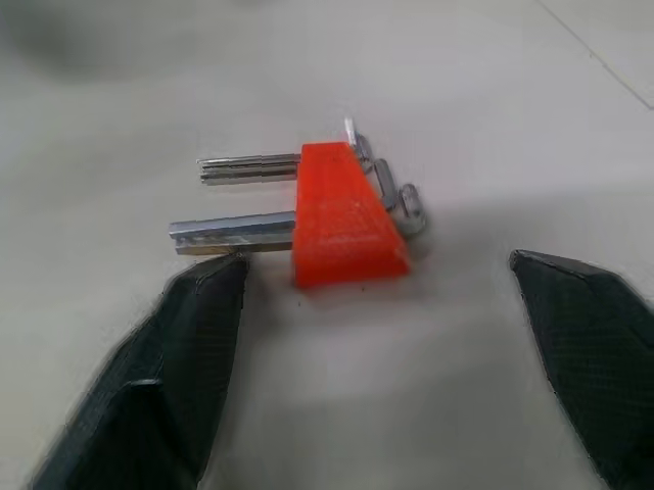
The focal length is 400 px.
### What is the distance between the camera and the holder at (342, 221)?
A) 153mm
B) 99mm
B

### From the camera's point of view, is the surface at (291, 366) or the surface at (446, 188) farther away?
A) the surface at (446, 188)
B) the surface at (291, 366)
A

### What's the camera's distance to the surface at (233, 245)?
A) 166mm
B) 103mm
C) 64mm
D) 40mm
B

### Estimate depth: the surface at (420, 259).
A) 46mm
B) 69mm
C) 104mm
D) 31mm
C

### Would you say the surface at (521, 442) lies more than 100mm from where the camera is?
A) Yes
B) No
B

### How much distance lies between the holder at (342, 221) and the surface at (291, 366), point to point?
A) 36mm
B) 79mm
A

